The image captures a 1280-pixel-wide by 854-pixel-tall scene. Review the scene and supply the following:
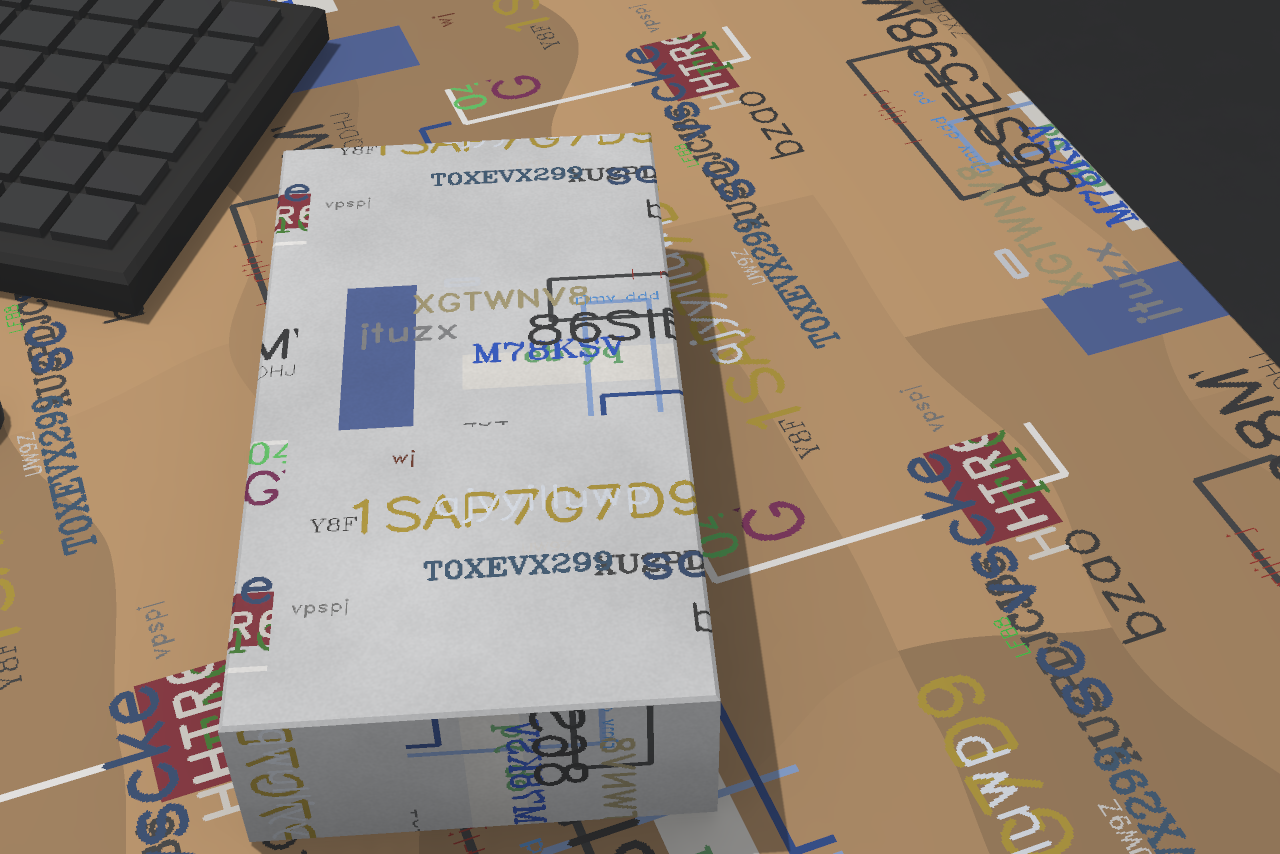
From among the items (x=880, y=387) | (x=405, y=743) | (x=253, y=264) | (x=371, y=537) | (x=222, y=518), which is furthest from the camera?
(x=253, y=264)

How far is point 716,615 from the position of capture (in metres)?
0.41

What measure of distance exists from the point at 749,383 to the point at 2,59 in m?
0.24

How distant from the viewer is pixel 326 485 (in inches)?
15.07

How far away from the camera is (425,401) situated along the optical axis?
40.0 cm

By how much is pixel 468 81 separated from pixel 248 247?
9.3 cm

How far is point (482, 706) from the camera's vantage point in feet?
1.12

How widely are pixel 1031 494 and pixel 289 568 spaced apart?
0.560ft

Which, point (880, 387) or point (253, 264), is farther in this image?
point (253, 264)

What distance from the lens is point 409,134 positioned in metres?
0.53

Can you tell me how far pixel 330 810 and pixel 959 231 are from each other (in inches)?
9.28

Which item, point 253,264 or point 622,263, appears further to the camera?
point 253,264

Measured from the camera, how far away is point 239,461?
17.34 inches

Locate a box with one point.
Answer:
[469, 502]

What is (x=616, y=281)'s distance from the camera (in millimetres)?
427

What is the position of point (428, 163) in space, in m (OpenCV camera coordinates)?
(-0.052, -0.065, 0.460)

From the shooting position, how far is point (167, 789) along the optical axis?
1.231 feet

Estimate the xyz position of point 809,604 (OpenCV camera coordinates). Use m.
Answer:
(0.037, 0.039, 0.407)
